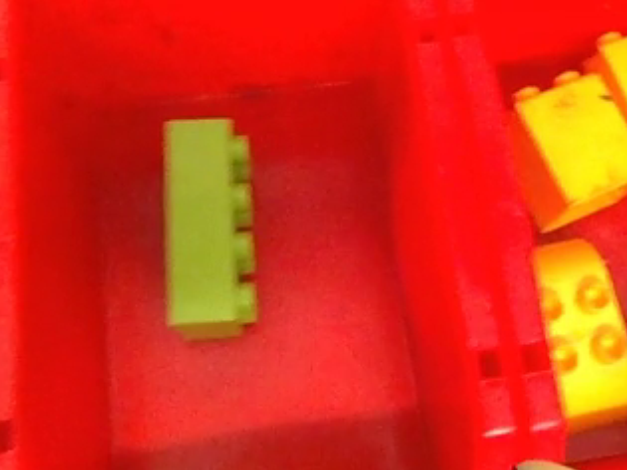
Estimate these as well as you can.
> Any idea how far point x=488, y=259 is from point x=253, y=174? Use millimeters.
110
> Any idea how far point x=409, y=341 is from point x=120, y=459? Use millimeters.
98
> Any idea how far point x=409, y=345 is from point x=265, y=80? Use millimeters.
102
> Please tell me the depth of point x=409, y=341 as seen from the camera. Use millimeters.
258
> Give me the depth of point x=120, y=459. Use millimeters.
250
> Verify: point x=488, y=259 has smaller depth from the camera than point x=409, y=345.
yes
